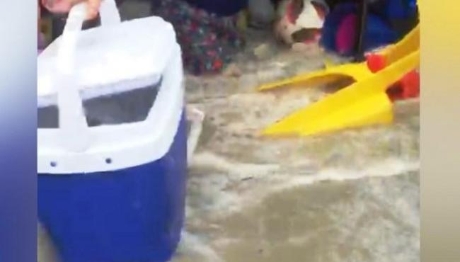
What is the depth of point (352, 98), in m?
2.875
